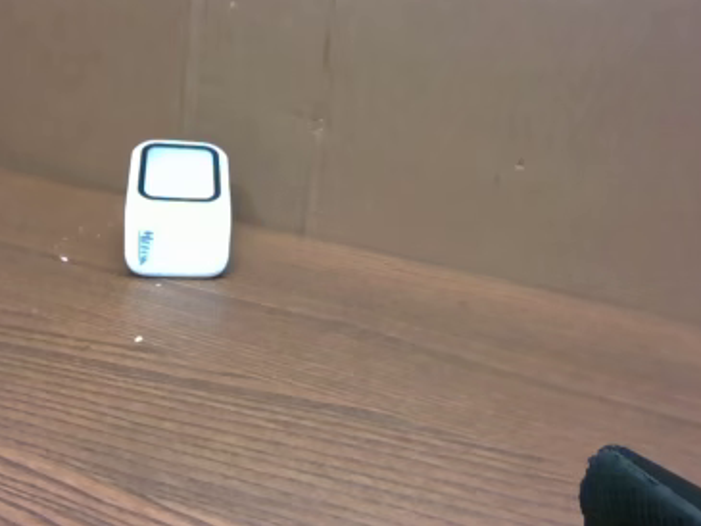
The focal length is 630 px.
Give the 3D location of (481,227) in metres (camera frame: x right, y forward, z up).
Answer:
(0.124, 0.616, 0.035)

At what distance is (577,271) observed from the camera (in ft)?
2.010

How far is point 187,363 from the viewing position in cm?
42.4

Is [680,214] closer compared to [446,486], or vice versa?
[446,486]

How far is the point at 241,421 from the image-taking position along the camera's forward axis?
1.252 ft

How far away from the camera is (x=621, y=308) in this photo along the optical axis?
614 millimetres

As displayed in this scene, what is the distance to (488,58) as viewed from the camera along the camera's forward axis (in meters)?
0.555

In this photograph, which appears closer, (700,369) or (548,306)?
(700,369)

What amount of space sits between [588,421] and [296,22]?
41.8 cm

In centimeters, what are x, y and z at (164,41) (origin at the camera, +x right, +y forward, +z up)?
(-19.1, 61.4, 22.7)

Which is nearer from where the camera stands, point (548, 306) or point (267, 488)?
point (267, 488)

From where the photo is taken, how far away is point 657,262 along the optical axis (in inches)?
23.30

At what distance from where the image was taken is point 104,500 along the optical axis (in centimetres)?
31.0

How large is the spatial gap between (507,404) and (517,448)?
0.045 metres

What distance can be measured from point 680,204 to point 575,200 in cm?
8.5

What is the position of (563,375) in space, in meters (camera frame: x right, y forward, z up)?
(0.159, 0.491, -0.085)

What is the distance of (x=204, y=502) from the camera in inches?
12.69

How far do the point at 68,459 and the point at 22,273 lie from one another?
22.9 cm

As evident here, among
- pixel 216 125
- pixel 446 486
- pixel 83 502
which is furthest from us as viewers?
pixel 216 125

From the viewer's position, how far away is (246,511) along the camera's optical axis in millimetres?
321

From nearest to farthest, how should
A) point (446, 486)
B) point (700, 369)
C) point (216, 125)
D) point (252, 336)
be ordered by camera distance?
point (446, 486), point (252, 336), point (700, 369), point (216, 125)

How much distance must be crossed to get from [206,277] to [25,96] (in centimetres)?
34.9

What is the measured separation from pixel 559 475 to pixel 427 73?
1.162ft
